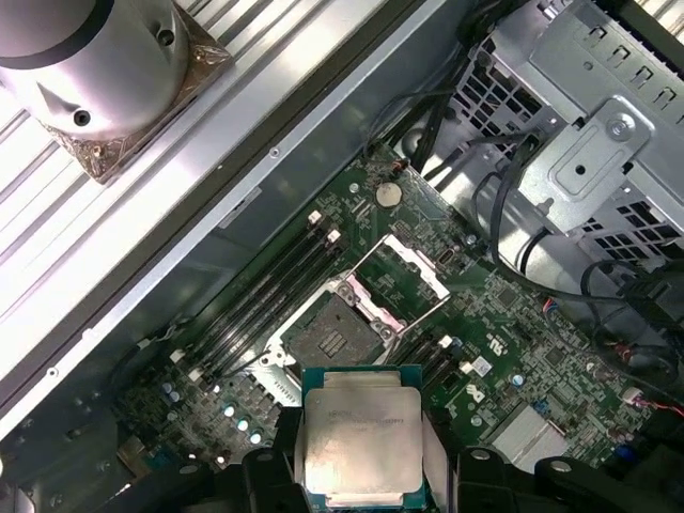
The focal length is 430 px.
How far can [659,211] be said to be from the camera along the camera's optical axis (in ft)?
0.843

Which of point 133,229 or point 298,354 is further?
point 133,229

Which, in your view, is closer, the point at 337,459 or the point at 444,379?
the point at 337,459

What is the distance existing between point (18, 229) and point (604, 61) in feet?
1.517

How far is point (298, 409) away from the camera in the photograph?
5.95 inches

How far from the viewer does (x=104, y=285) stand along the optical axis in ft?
0.605

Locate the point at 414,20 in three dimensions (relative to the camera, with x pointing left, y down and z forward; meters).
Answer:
(-0.034, -0.110, 0.192)

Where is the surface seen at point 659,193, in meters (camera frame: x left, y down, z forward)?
(-0.196, -0.041, 0.256)

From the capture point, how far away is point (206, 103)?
1.207ft

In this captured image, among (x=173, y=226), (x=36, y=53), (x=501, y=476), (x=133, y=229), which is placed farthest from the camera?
(x=133, y=229)

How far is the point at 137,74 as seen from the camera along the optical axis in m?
0.316

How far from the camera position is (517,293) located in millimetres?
332

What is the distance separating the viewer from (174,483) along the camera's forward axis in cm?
10.0

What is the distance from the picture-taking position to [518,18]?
0.263 m

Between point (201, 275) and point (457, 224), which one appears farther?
point (457, 224)

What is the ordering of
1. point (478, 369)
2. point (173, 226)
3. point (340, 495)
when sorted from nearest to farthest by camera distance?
point (340, 495), point (173, 226), point (478, 369)

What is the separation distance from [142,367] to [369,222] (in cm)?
20.8

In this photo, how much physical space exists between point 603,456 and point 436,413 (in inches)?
10.22

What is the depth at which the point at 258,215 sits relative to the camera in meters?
0.266

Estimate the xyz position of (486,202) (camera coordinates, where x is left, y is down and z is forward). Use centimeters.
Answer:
(-12.2, -4.8, 34.9)

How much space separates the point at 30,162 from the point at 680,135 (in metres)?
0.491

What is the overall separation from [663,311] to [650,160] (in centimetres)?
9.2

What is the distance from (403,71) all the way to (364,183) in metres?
0.103
